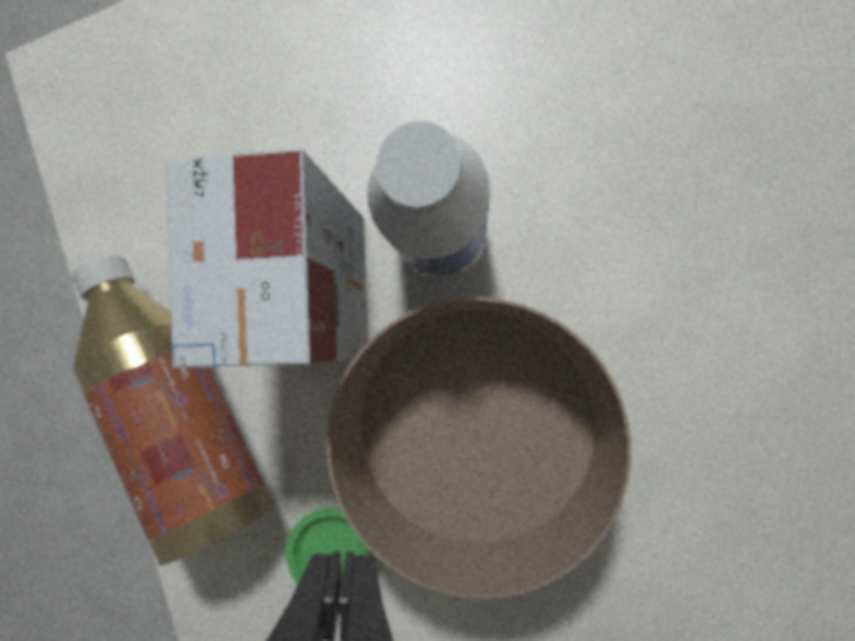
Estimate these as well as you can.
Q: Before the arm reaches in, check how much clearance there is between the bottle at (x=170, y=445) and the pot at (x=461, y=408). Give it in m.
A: 0.050
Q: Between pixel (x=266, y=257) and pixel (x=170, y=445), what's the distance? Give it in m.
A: 0.126
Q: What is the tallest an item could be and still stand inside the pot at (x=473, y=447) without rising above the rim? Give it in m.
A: 0.066
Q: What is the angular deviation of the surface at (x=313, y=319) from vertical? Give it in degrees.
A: 2
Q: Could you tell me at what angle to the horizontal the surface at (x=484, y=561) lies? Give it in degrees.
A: 89
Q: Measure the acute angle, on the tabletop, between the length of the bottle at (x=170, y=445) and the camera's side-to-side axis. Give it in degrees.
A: 64
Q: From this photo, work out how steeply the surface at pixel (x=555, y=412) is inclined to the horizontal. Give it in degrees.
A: 0
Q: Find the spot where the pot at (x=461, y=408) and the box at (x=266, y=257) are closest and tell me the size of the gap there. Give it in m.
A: 0.004
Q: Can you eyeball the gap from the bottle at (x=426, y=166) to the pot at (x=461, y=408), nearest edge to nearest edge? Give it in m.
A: 0.018
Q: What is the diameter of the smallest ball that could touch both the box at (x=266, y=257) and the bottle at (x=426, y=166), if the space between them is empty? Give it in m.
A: 0.018
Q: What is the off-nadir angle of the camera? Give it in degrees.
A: 5
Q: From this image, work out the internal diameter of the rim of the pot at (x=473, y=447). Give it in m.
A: 0.132
